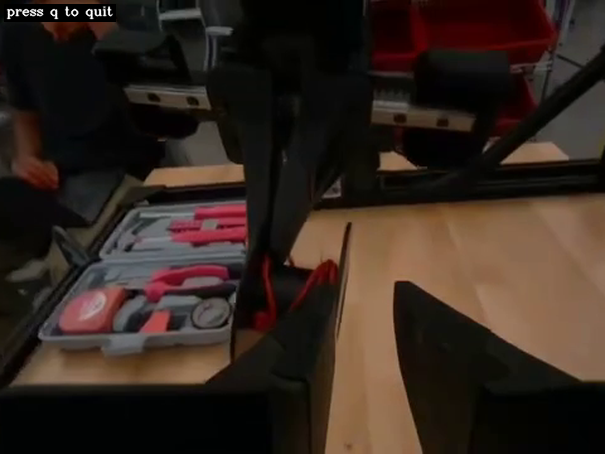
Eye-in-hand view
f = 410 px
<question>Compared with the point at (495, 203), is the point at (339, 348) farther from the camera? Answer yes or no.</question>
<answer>no</answer>
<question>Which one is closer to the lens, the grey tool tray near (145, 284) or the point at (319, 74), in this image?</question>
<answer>point at (319, 74)</answer>
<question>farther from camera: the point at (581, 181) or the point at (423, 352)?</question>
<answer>point at (581, 181)</answer>
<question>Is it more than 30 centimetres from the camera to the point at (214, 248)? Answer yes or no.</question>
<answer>yes</answer>
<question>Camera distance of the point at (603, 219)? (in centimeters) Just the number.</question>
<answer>51.6</answer>
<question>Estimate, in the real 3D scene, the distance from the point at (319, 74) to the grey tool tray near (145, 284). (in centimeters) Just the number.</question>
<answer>39.1</answer>
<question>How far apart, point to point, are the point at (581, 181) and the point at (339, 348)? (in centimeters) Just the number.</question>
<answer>45.0</answer>
